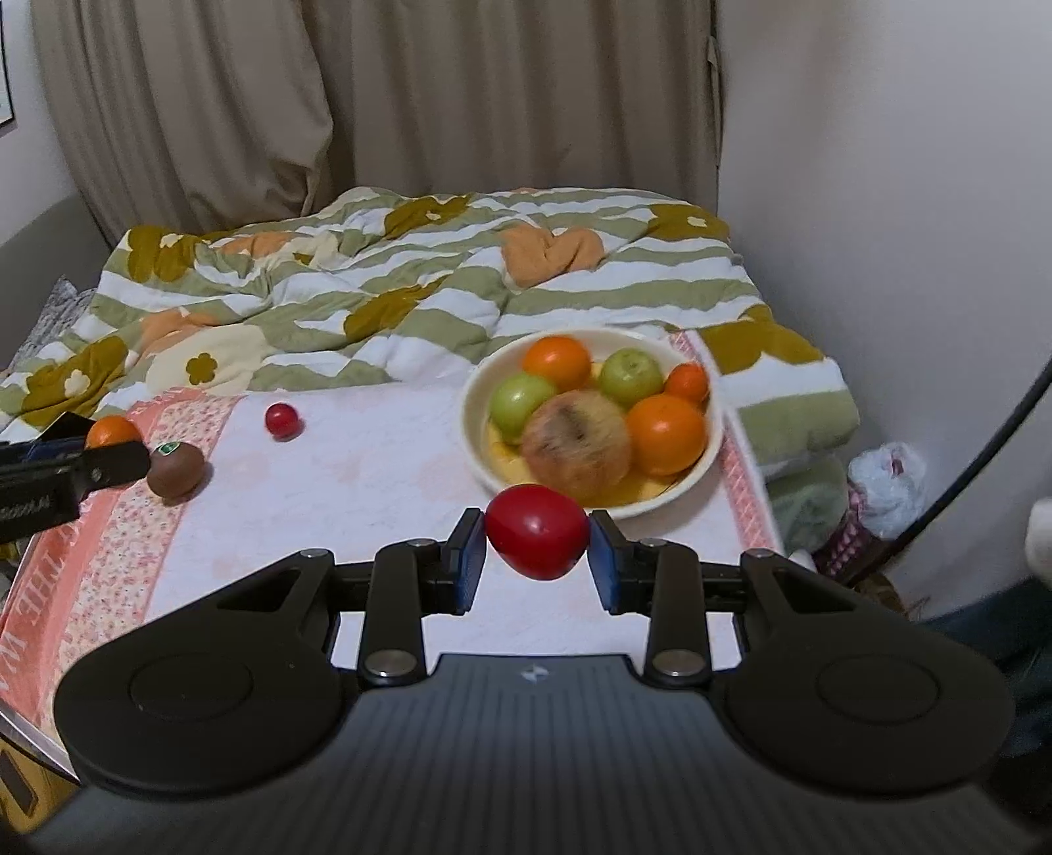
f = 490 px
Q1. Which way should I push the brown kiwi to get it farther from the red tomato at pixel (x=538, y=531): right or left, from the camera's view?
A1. Left

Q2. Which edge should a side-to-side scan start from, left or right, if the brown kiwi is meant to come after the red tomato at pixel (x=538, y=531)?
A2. Right

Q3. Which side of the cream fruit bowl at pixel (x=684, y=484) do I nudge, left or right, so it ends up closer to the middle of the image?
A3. Right

